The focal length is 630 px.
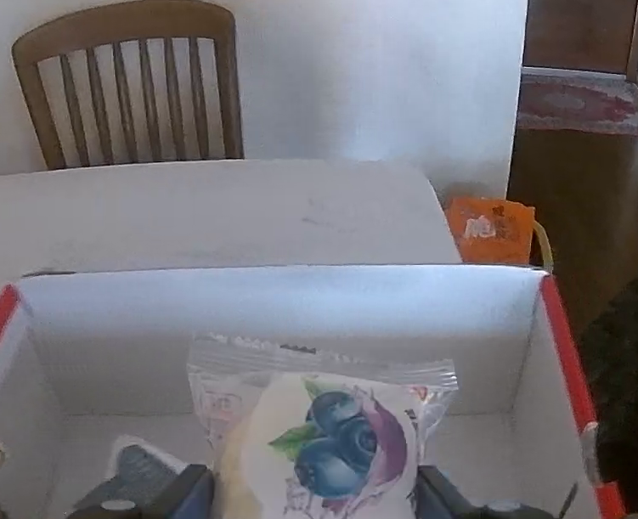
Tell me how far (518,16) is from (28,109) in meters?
0.992

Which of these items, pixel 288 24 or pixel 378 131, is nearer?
pixel 288 24

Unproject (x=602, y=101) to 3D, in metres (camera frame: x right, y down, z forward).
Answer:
(1.259, -0.733, 2.578)

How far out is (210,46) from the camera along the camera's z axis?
1.148m

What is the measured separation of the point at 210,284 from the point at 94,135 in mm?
1087

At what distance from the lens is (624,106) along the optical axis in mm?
2549

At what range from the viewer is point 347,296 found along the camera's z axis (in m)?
0.308

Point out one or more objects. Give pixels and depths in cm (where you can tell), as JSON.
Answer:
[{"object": "wooden slat-back chair", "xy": [133, 82], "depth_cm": 121.8}, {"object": "clear blueberry-print packet", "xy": [329, 456]}, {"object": "open cardboard box", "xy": [278, 295], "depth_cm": 30.9}]

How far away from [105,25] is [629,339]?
1.033 metres

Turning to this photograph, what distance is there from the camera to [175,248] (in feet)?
1.670

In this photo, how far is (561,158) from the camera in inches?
86.26

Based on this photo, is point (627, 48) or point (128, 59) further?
point (627, 48)

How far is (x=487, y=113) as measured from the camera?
1.280m

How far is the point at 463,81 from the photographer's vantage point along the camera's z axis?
4.067ft

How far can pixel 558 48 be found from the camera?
2.744 meters

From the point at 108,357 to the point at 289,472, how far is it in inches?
9.30

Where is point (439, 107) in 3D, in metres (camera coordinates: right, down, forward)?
(0.248, -0.319, 1.276)

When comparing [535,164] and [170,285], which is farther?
[535,164]
